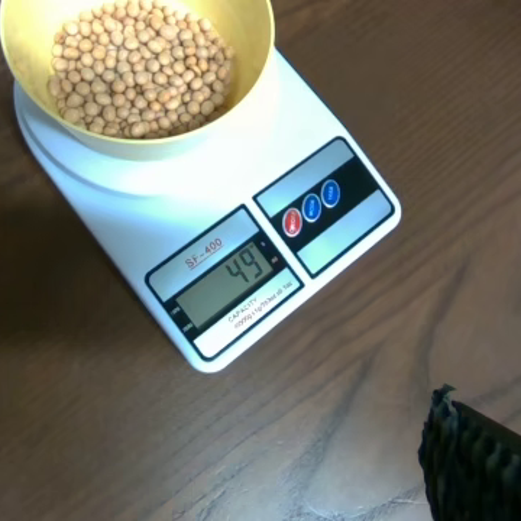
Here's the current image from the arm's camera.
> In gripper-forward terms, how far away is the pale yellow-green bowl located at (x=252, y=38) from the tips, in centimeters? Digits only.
17.4
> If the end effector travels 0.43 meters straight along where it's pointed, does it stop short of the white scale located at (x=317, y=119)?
No
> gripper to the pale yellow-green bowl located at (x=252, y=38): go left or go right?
right
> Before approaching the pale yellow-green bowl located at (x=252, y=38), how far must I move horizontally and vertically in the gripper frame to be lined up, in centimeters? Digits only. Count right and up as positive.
1.9, 7.0
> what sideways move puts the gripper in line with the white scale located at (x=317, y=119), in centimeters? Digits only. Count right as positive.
6.1
